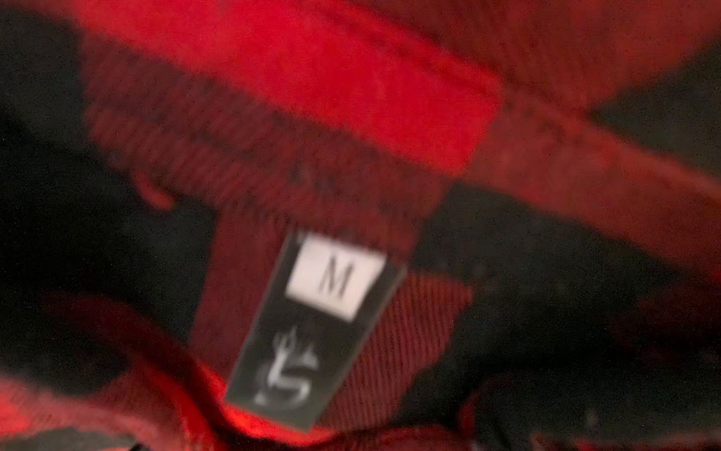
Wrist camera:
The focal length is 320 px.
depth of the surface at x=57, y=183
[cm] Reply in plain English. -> 5.2 centimeters or so.
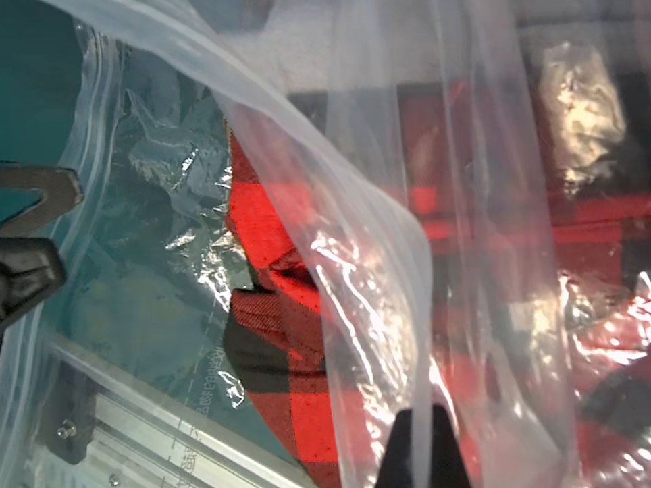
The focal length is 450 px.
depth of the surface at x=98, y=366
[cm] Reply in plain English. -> 35.1 centimeters or so.
